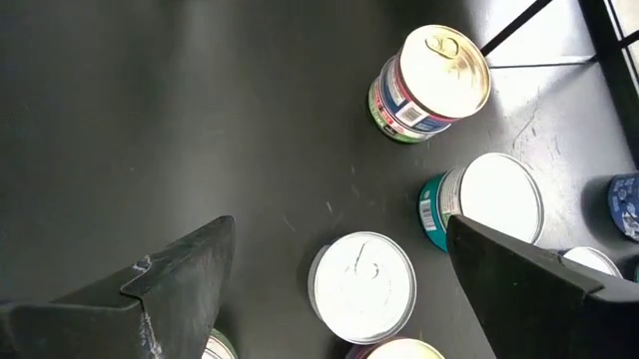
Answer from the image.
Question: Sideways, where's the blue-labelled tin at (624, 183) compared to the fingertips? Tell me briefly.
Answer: For the blue-labelled tin at (624, 183): 0.336 m to the right.

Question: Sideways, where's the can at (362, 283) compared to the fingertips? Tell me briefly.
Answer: For the can at (362, 283): 0.024 m to the right.

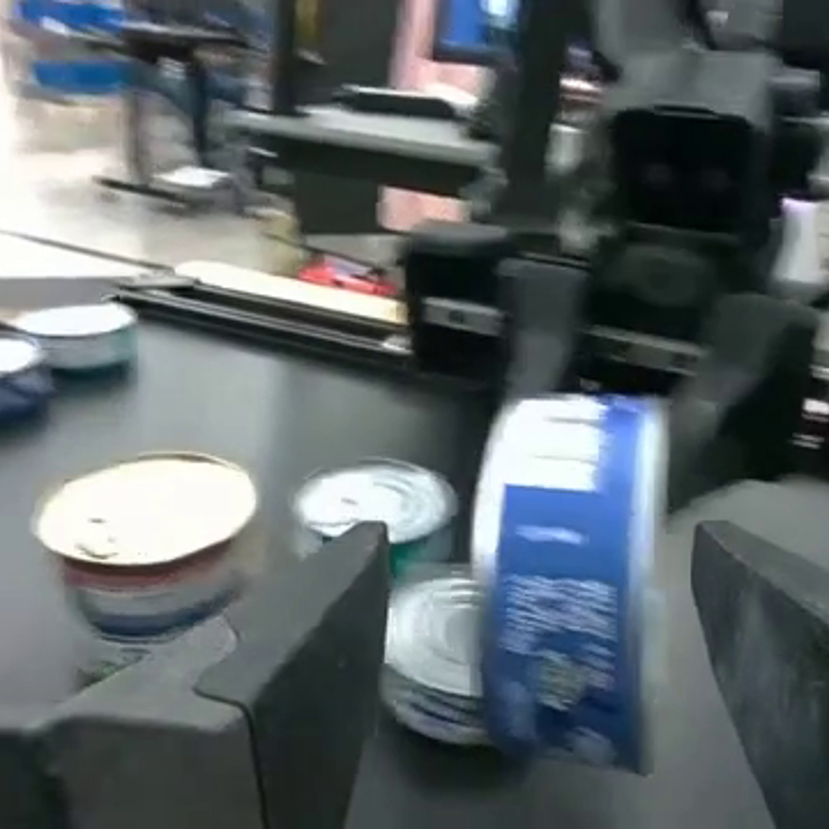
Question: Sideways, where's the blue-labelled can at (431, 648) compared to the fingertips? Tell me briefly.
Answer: For the blue-labelled can at (431, 648): 0.030 m to the left.

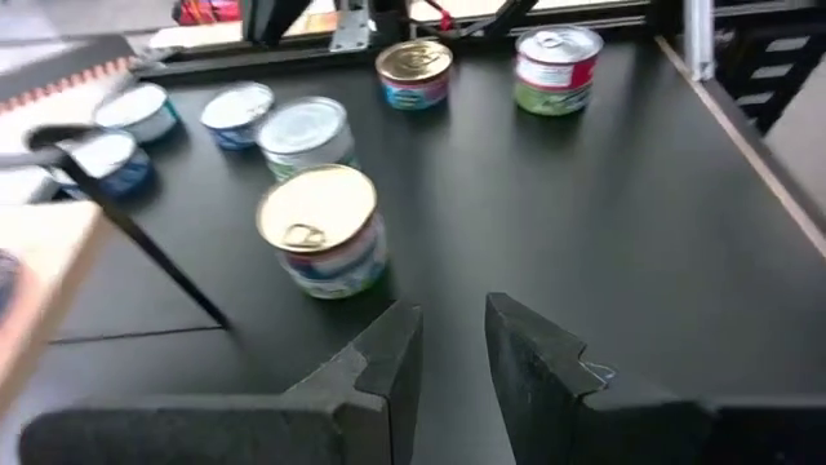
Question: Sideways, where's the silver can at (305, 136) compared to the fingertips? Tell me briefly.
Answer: For the silver can at (305, 136): 0.113 m to the left.

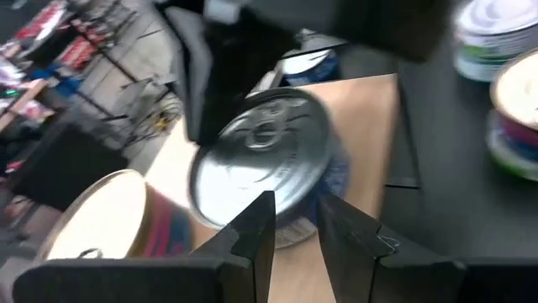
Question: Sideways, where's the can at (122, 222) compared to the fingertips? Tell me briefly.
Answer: For the can at (122, 222): 0.092 m to the left.

